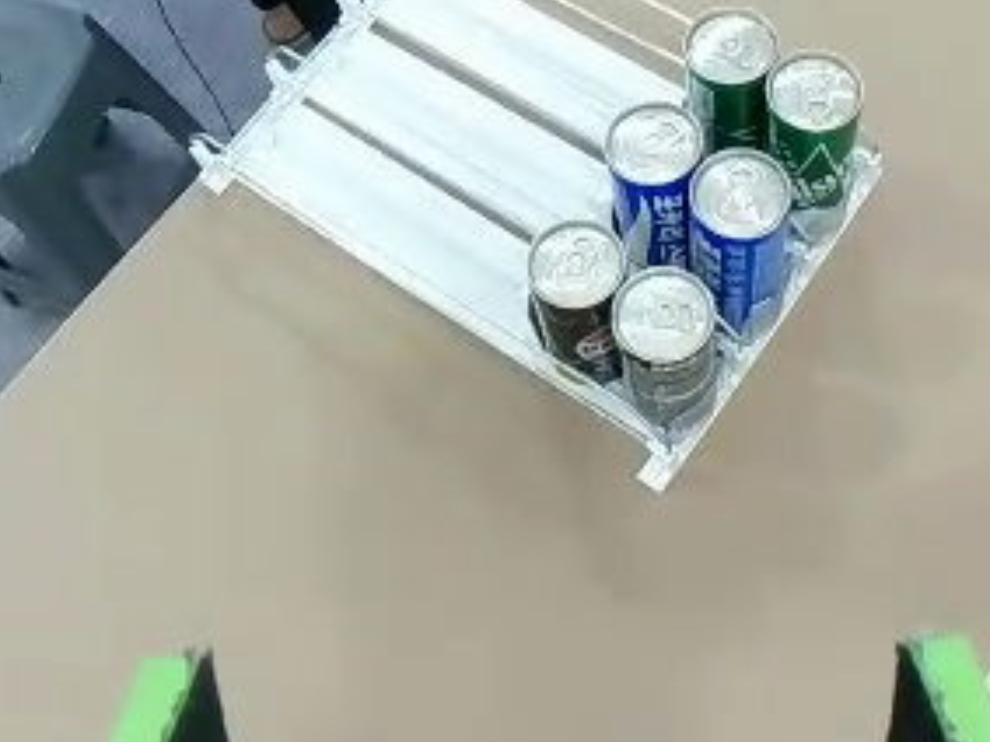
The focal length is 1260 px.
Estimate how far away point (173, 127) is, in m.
1.721
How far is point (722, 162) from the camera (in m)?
0.633
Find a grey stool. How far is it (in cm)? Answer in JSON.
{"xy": [22, 75], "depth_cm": 149.1}
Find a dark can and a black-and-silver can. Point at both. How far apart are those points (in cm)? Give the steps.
Dark can: pixel (575, 264), depth ≈ 64.1 cm
Black-and-silver can: pixel (662, 316), depth ≈ 62.3 cm
Offset across the image ≈ 5.0 cm
Depth offset = 64.1 - 62.3 = 1.8 cm
Total distance = √(offset across the image² + depth offset²) = √(5.0² + 1.8²) = 5.3 cm
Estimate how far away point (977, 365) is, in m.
0.722
